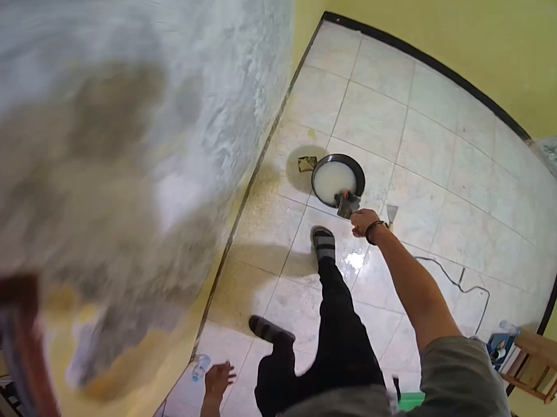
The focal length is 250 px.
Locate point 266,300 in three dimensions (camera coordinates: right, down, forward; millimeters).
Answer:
(-61, 485, 1240)

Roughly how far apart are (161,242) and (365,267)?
108.9cm

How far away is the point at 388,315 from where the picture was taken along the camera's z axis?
3.876 ft

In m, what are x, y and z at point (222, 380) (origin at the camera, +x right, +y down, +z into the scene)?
(-0.145, 0.456, 0.526)

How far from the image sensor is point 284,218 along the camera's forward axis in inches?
49.15

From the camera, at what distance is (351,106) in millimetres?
1251

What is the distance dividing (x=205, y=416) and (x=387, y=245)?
0.607 metres

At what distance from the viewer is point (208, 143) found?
520mm

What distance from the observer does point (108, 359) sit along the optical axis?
0.322 metres

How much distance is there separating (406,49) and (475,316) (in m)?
1.867

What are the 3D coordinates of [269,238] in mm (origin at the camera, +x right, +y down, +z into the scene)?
(-48, 153, 1250)

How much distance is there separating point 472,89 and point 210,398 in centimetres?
212.8

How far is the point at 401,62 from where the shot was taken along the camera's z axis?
3.976 ft

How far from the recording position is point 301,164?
1.250m

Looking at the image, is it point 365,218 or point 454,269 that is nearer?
point 365,218

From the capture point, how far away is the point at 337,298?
0.776 metres

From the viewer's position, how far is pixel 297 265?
1249 millimetres

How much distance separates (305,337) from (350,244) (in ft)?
1.908

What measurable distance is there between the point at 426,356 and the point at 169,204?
0.500m

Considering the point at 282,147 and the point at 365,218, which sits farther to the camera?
the point at 282,147
